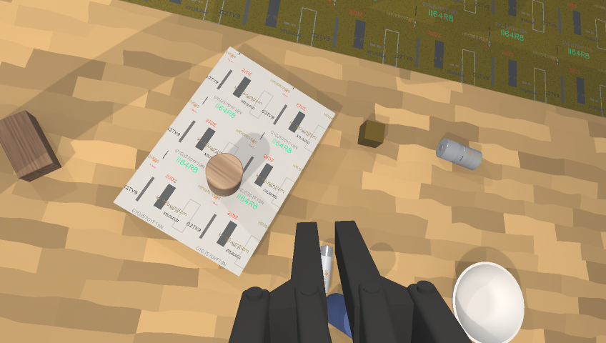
In 3D, how far are the fingertips from the battery at column 459, row 153? No need to be exact. Don't use digits.
Thirty-six centimetres.
Please report the left/right offset of the cylinder at column 224, row 174 from the gripper. No need to be exact. Don't use digits.
Left eight centimetres.
How far the fingers are from the surface at column 310, row 143? No need to be exact. Don't use digits.
Twenty-seven centimetres.
